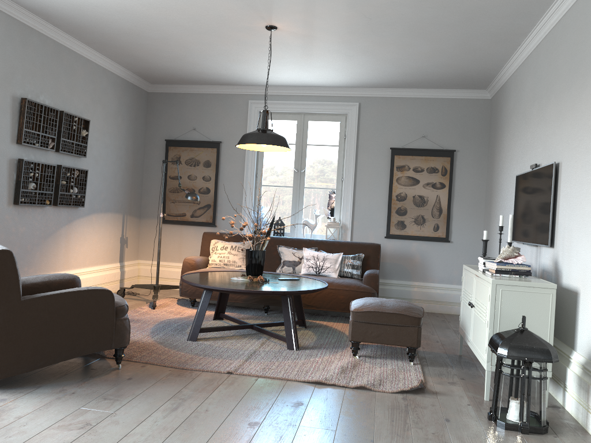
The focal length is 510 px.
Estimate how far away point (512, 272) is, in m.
3.499
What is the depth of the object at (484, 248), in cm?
396.9
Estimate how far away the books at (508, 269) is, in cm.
351.5
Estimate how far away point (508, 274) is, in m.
3.516
